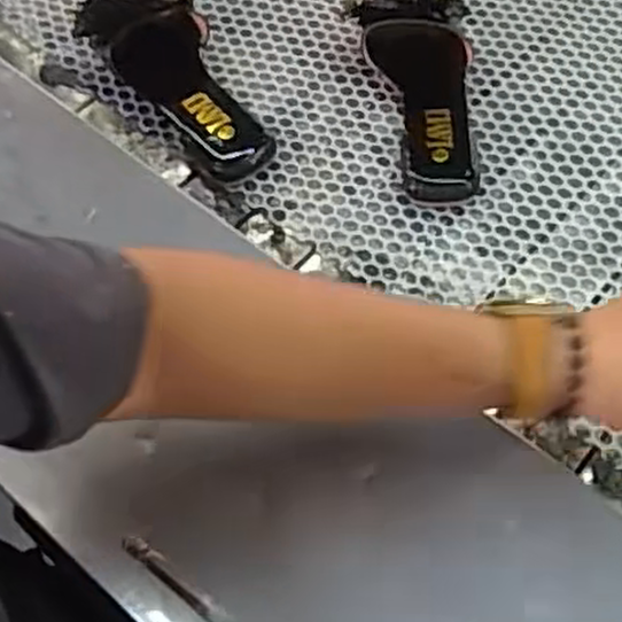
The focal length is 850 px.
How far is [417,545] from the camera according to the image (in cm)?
52.9

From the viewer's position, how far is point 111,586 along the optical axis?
0.529 m

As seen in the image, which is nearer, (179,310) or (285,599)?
(179,310)

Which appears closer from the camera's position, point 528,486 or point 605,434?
point 528,486

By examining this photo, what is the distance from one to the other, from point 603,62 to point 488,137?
0.138m

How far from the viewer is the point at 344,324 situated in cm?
47.5

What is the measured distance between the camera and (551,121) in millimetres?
728

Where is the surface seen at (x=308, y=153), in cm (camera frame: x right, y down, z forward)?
(-0.2, -13.5, 73.2)

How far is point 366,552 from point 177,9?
1.598 feet

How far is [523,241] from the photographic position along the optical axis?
2.199 ft

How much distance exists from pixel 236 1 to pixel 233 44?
0.180 feet

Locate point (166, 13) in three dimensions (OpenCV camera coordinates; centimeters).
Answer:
(-12.3, -25.5, 74.6)

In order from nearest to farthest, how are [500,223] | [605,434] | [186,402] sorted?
1. [186,402]
2. [605,434]
3. [500,223]

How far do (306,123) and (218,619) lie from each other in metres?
0.423

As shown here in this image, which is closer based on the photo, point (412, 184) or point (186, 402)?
point (186, 402)

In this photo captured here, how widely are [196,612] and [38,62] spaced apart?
528 millimetres

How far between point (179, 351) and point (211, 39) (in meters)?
0.420

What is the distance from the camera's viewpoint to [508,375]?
45.7 centimetres

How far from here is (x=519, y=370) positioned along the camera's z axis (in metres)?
0.456

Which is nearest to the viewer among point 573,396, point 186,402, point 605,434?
point 573,396

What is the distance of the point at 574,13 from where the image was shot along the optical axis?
79.2 centimetres

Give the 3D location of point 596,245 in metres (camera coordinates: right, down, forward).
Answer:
(0.227, -0.053, 0.664)

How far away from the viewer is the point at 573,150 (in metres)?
0.708
